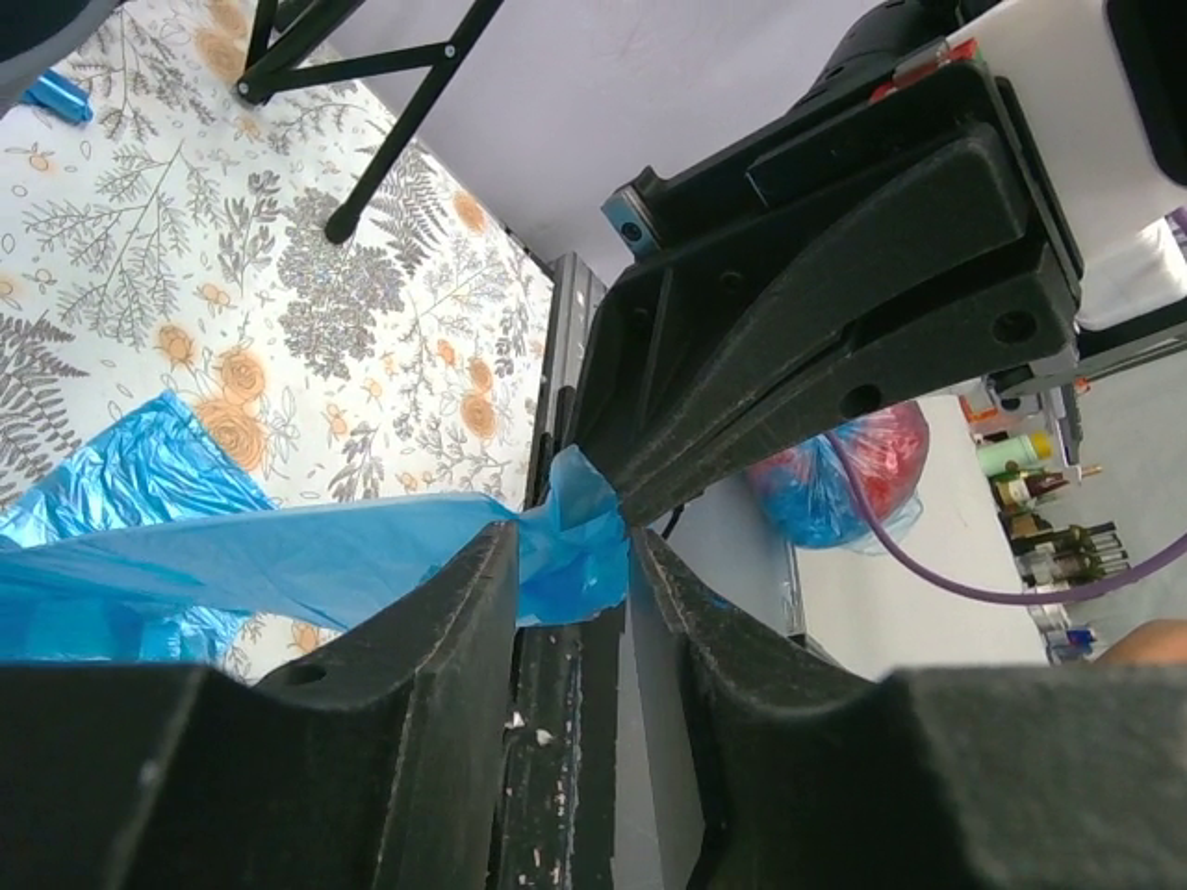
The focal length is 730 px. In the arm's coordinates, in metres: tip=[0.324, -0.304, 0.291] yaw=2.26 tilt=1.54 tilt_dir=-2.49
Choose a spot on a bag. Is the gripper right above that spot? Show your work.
Bag: at (566, 546)
Spot straight below the gripper: (40, 751)
Error right in the picture: about 0.007 m
Error up in the picture: about 0.004 m
Picture right, in the arm's axes = (cos(yaw), sin(yaw)) = (cos(2.26), sin(2.26)) = (-0.636, 0.772)
Picture up, in the arm's axes = (-sin(yaw), cos(yaw)) = (-0.772, -0.636)
Move = error right * picture right + error up * picture up = 0.007 * (-0.636, 0.772) + 0.004 * (-0.772, -0.636) = (-0.008, 0.003) m
Target = tip + move = (0.324, -0.304) + (-0.008, 0.003) = (0.316, -0.301) m
Distance to move = sqrt((-0.008)^2 + 0.003^2) = 0.009 m
Lined up (within 0.02 m)? 0.009 < 0.02, so yes
